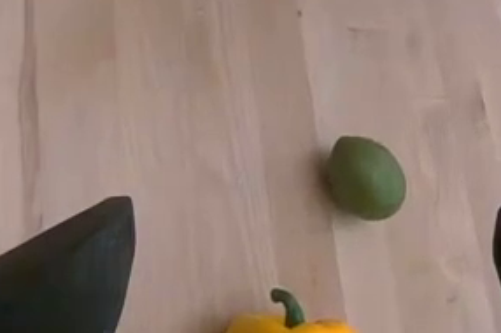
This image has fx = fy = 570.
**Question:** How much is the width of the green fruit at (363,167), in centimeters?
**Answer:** 5.1

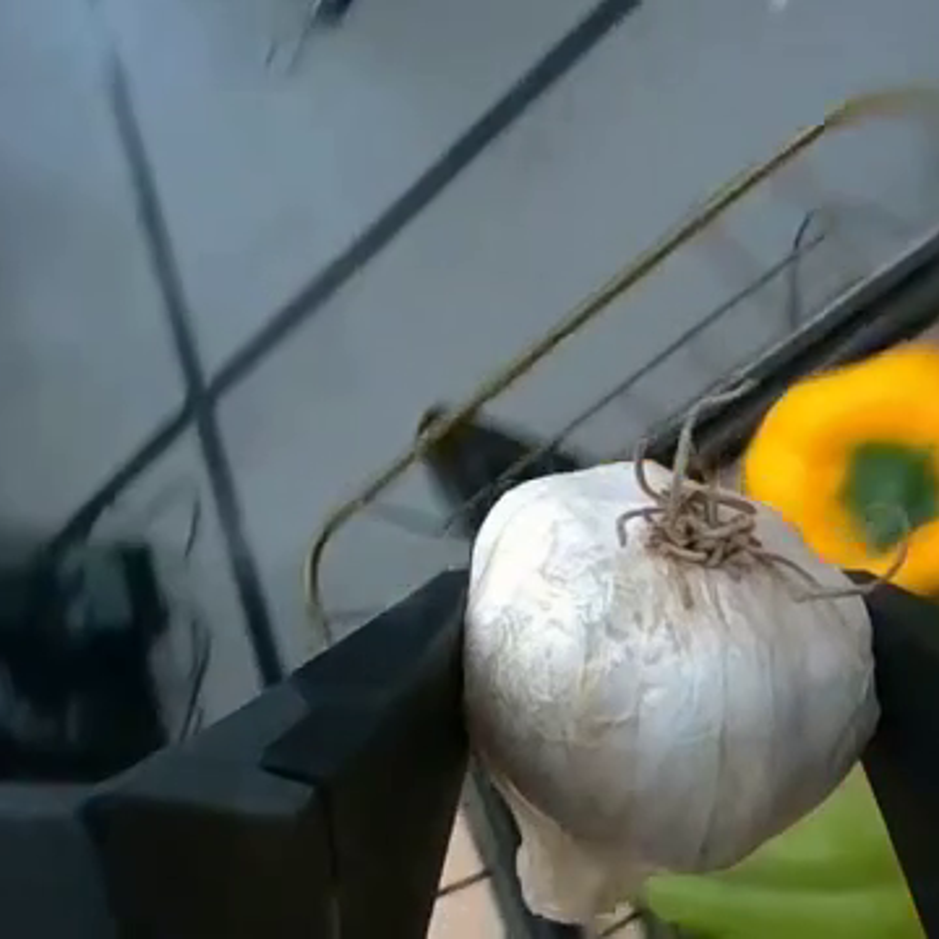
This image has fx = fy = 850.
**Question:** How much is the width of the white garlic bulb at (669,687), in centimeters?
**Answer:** 4.5

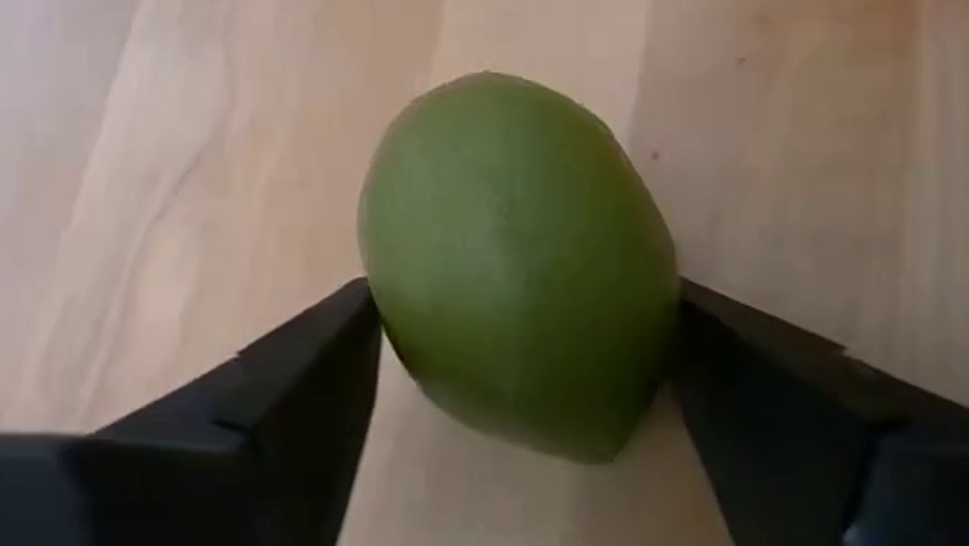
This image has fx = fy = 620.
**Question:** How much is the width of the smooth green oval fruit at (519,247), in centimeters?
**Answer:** 4.7

